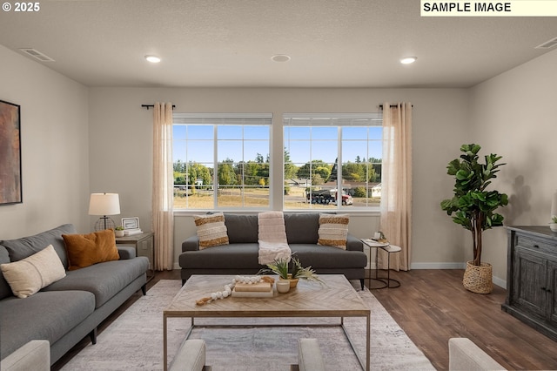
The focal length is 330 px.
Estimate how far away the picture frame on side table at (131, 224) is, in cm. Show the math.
Edges: (121, 223), (139, 223)
Actual span ≈ 25.8 cm
Span in pixels = 139 − 121 = 18 px
Distance = focal length × actual span / span in pixels = 330 × 25.8 / 18 = 473.0 cm
